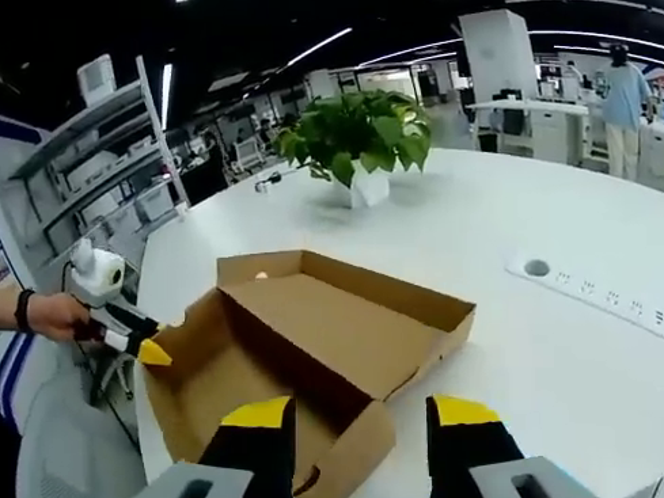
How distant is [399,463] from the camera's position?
192mm

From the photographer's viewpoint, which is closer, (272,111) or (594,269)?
(594,269)

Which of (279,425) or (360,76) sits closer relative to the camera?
(279,425)

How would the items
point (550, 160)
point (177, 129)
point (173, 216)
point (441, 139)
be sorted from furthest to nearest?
point (177, 129), point (441, 139), point (550, 160), point (173, 216)

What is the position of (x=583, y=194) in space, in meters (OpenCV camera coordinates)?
(0.576, -0.146, 0.468)

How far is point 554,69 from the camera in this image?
11.070ft

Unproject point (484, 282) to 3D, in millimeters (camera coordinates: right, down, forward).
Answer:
(208, 44, 353)

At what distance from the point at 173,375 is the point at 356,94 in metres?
0.613

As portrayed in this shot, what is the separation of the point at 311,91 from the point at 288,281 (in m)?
6.653

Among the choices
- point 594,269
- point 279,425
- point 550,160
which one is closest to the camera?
point 279,425

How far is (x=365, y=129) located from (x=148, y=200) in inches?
81.85

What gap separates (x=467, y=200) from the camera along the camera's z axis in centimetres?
58.5

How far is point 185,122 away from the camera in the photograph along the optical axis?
551.0 centimetres

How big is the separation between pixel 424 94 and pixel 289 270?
6.360 meters

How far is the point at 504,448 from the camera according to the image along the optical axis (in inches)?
2.23

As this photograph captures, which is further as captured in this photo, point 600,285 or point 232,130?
point 232,130

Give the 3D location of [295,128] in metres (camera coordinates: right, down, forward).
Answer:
(-0.091, -0.286, 0.633)

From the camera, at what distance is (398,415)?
0.235 metres

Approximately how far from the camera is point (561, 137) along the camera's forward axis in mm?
1942

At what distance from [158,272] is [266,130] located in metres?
5.989

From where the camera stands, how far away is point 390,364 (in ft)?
0.791

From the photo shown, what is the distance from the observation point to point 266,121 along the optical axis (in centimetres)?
603.7

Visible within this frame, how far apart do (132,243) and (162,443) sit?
113.3cm
